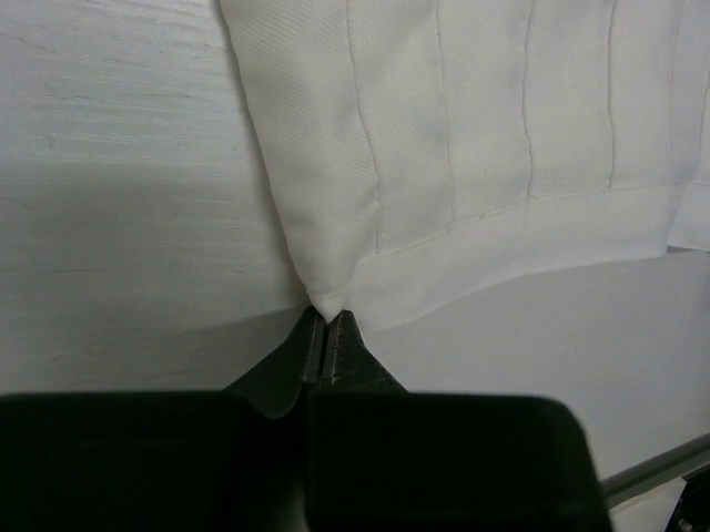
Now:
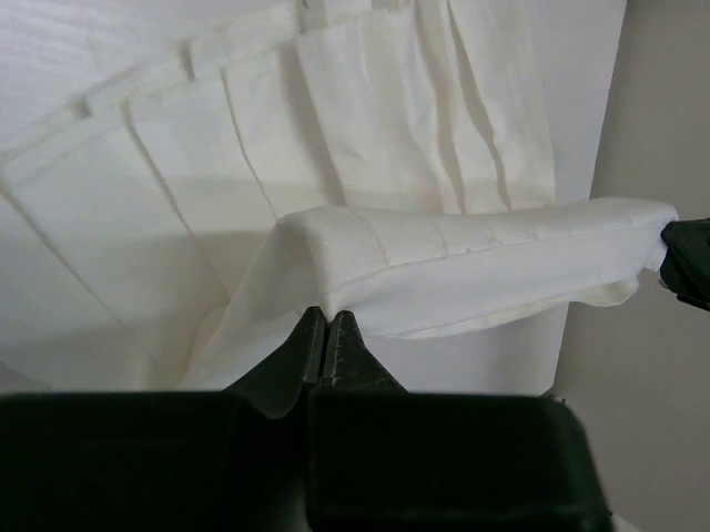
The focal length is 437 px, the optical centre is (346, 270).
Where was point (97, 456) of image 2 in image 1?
on the gripper
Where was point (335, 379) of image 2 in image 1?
on the gripper
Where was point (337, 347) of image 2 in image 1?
on the gripper
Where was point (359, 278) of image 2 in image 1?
moved
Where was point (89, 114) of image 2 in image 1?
out of view
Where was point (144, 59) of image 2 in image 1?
out of view
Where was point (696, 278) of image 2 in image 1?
out of view
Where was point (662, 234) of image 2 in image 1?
out of view
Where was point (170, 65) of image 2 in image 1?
out of view
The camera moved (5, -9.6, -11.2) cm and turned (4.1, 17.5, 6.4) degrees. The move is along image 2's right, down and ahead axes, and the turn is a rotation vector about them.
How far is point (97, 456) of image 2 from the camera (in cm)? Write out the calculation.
In image 1: it moves with the camera, so can't triangulate
Estimated depth ~ 3.1 cm
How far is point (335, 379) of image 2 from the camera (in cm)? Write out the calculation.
In image 1: it moves with the camera, so can't triangulate
Estimated depth ~ 8.5 cm
